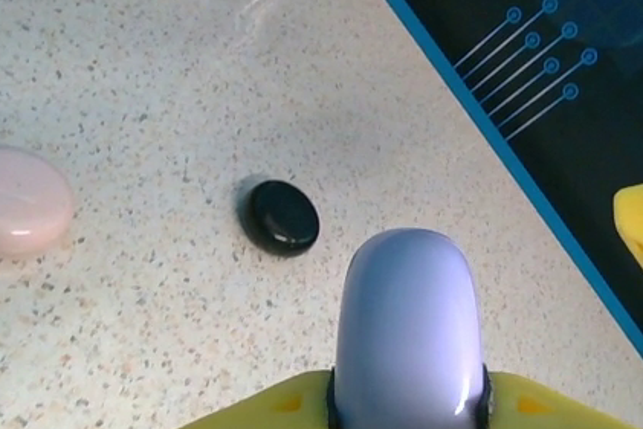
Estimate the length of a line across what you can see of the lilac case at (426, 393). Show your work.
Physical size ≈ 2.0 cm
Edge pixels: (333, 393), (486, 393)
Size in the image = 486 - 333 = 153 px
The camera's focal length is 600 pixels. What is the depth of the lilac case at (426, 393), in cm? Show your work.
Distance = focal length × physical size / size in the image = 600 × 2.0 / 153 = 7.8 cm
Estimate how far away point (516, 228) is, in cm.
59.5
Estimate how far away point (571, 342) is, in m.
0.543
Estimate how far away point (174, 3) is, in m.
0.416
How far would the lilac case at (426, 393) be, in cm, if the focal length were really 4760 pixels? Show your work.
Distance = focal length × physical size / size in the image = 4760 × 2.0 / 153 = 62.2 cm
